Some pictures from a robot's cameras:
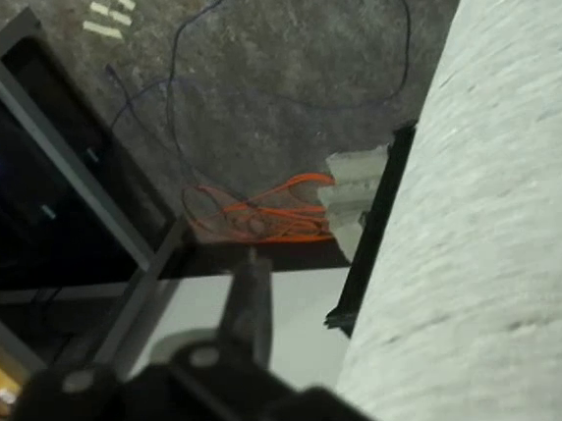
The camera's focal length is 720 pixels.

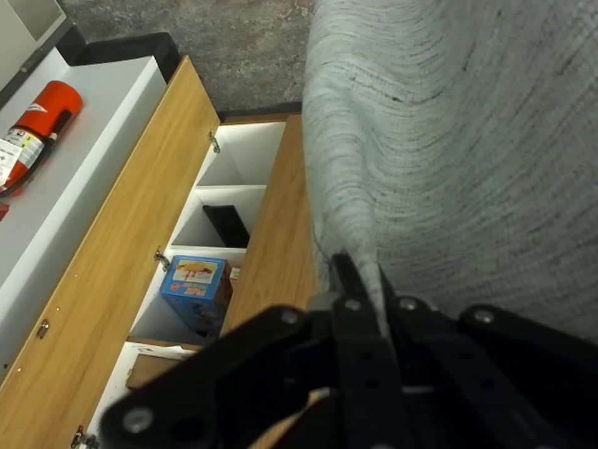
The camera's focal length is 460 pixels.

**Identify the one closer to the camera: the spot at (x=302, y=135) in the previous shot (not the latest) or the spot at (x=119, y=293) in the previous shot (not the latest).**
spot at (x=302, y=135) in the previous shot (not the latest)

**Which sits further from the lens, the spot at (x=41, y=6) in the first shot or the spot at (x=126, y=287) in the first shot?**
spot at (x=126, y=287) in the first shot

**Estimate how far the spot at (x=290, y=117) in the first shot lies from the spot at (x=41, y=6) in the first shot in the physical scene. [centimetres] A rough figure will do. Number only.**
82

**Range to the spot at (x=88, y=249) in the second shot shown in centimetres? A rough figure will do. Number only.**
109

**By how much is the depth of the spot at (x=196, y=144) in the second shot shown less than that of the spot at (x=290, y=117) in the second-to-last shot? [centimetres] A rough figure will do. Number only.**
62

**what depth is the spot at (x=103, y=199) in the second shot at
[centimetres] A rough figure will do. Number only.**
115

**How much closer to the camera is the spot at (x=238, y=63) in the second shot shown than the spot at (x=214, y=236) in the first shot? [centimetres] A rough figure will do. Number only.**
123

